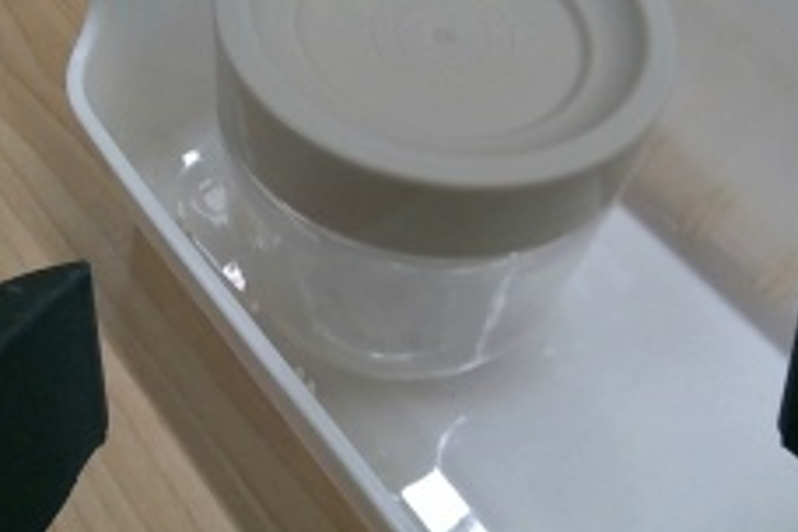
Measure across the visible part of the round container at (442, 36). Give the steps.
True size ≈ 6.7 cm
Edge pixels: (226, 134), (649, 119)
Size in the image = √((649 − 226)² + (134 − 119)²) = 423 px
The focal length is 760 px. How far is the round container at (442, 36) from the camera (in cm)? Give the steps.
Distance from the camera = focal length × true size ÷ size in the image = 760 × 6.7 ÷ 423 = 12.0 cm
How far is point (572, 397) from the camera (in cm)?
18.7
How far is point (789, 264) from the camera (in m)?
0.195
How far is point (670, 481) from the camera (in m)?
0.178
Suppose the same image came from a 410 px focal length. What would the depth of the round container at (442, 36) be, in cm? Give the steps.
Distance from the camera = focal length × true size ÷ size in the image = 410 × 6.7 ÷ 423 = 6.5 cm
